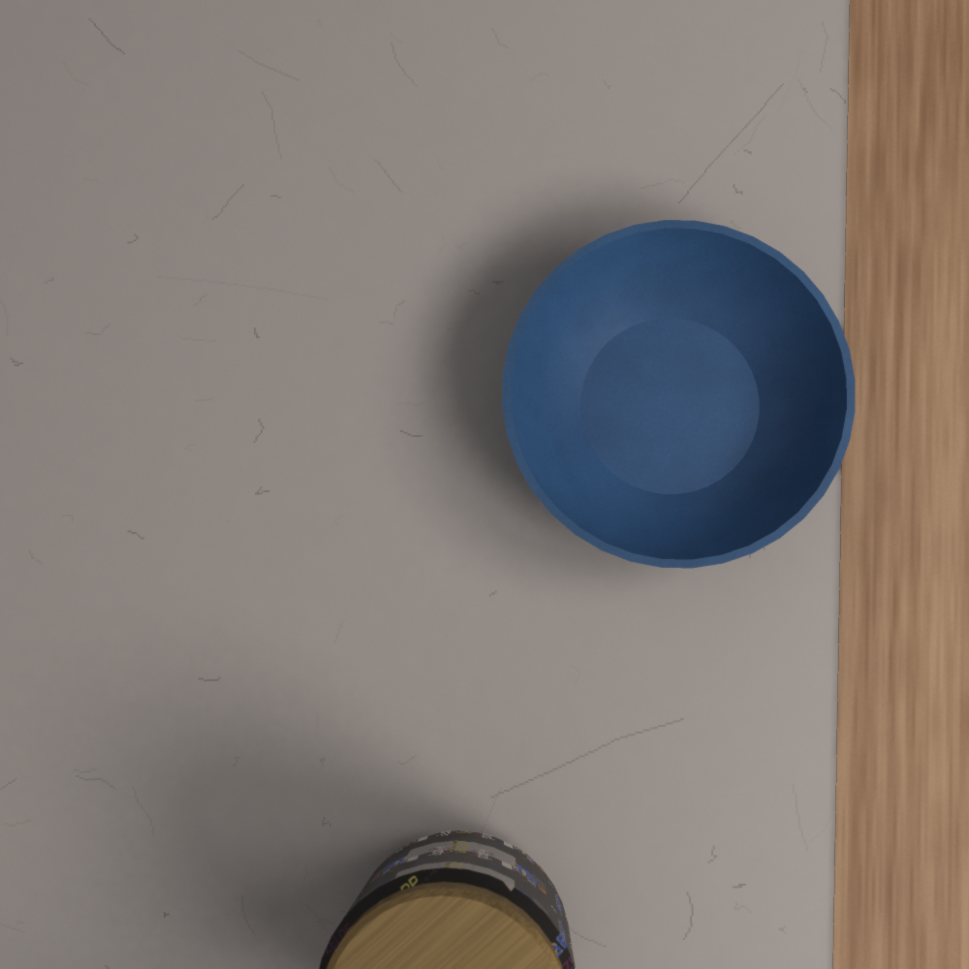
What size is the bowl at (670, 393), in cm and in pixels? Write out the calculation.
Actual span: about 12.4 cm
Endpoints: (502, 393), (855, 393)
Span in pixels = 855 - 502 = 353 px
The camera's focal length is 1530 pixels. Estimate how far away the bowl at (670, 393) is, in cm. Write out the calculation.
Distance from the camera = focal length * actual span / span in pixels = 1530 * 12.4 / 353 = 53.7 cm
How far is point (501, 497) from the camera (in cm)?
57.1
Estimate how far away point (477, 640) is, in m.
0.566
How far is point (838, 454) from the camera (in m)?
0.535
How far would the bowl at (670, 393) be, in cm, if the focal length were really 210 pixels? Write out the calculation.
Distance from the camera = focal length * actual span / span in pixels = 210 * 12.4 / 353 = 7.4 cm
